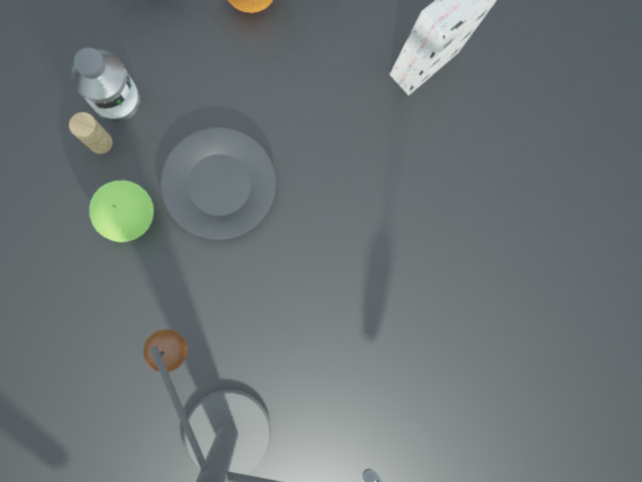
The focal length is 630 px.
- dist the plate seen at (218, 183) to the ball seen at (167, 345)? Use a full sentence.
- In the real scene, the plate seen at (218, 183) and the ball seen at (167, 345) are separated by 27.8 cm, point to point.
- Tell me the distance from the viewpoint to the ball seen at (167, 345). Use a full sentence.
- Seen from the camera, the ball seen at (167, 345) lies at a depth of 56.8 cm.
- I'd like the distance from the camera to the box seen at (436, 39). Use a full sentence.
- From where the picture was taken, the box seen at (436, 39) is about 66.7 cm away.
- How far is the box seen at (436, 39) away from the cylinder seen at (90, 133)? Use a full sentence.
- A straight line from the box seen at (436, 39) to the cylinder seen at (90, 133) would be 39.6 cm long.
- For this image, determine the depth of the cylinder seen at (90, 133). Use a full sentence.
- The camera sees the cylinder seen at (90, 133) at a depth of 71.1 cm.
